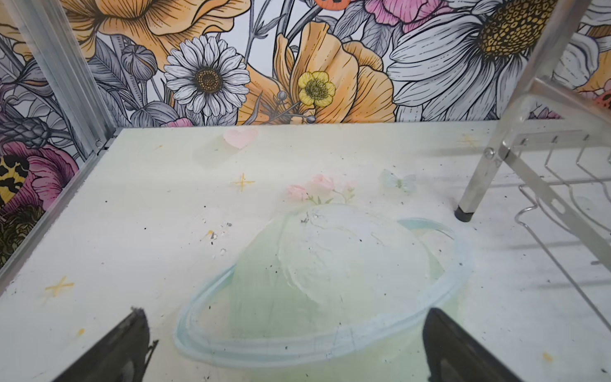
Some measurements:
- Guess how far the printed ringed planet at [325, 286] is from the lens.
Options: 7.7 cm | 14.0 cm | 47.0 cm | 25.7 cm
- 25.7 cm
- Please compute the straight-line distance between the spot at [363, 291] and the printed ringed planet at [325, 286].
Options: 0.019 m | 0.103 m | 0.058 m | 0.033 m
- 0.033 m
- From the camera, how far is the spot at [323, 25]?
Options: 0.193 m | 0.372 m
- 0.372 m
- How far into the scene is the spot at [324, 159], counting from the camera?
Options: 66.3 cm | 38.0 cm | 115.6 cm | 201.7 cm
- 38.0 cm
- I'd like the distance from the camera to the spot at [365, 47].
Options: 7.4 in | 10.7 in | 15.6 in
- 15.6 in
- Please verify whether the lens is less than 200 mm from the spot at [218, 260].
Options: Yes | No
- No
